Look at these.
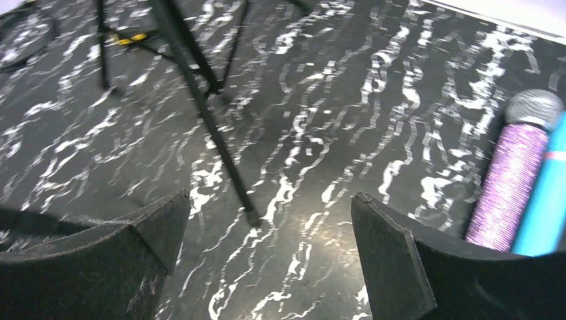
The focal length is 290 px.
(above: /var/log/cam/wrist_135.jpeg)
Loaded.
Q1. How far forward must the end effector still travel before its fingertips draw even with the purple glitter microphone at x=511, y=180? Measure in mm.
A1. 104 mm

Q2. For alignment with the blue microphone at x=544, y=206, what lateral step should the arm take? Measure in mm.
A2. Right by 292 mm

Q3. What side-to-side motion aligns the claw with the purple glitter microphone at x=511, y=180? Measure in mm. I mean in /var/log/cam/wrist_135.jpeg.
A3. Right by 263 mm

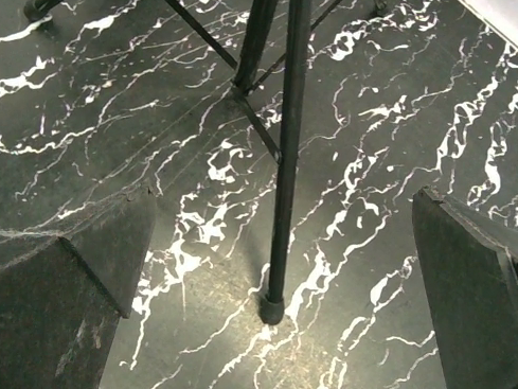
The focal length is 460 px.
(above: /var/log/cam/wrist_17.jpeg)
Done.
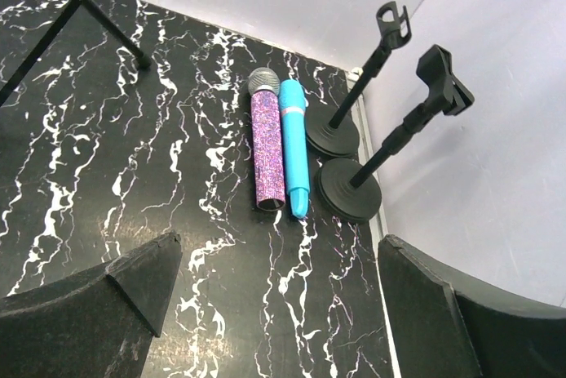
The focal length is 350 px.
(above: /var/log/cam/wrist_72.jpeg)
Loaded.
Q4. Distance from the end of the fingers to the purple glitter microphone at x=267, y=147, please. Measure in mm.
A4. 346 mm

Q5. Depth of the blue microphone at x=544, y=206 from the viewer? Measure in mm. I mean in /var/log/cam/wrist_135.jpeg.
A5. 310 mm

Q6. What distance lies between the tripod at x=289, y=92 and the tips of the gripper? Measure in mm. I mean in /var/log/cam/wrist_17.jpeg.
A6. 136 mm

